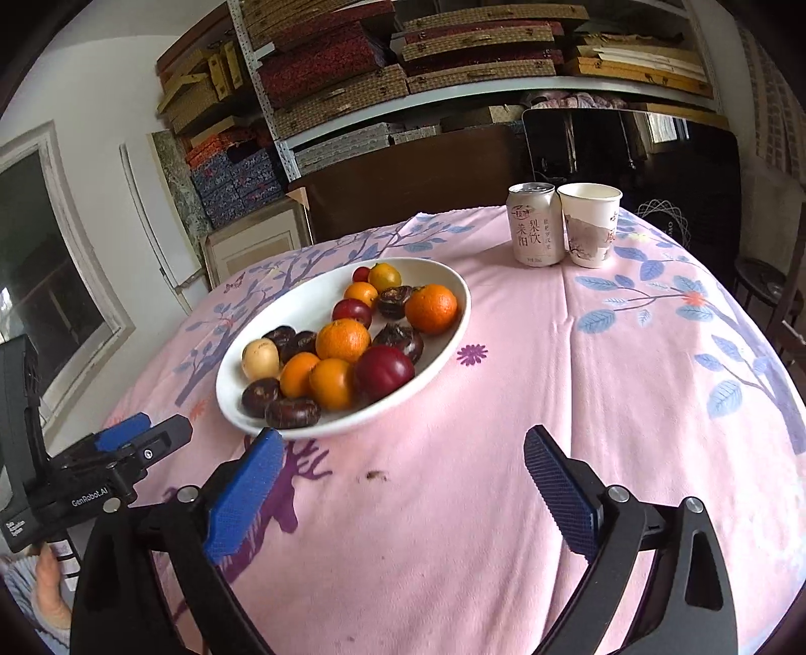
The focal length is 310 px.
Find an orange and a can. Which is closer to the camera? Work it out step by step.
Orange: at (345, 339), depth ≈ 24.3 cm
Can: at (533, 203), depth ≈ 28.4 cm
Compare the depths: 24.3 < 28.4
Closer to the camera: orange
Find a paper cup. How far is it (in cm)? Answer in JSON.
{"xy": [589, 205], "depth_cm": 24.7}
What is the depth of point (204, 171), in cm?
115.7
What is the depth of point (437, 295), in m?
0.254
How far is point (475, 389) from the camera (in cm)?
22.2
